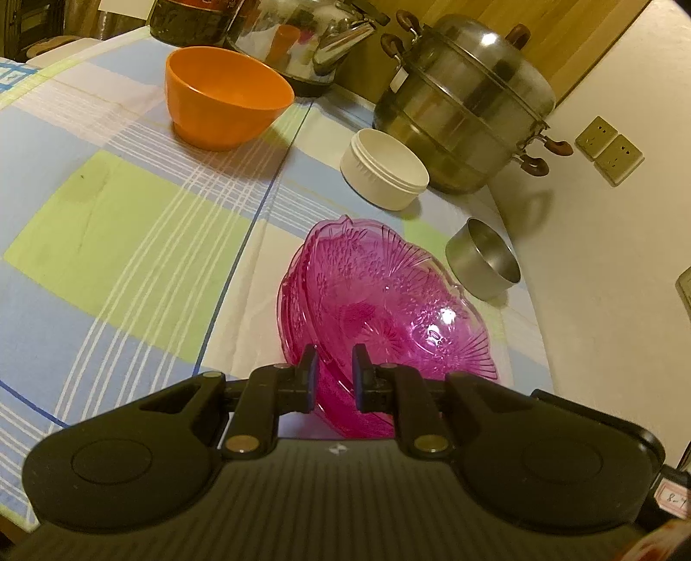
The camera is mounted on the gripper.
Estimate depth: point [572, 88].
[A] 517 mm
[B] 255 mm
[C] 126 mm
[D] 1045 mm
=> A
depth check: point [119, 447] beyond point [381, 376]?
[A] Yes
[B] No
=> B
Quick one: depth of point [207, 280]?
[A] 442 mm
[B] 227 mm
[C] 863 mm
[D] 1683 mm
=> B
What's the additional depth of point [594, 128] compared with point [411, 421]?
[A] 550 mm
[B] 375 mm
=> B
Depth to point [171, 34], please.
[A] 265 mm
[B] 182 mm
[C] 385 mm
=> C
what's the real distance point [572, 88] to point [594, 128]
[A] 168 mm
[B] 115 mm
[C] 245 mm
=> A
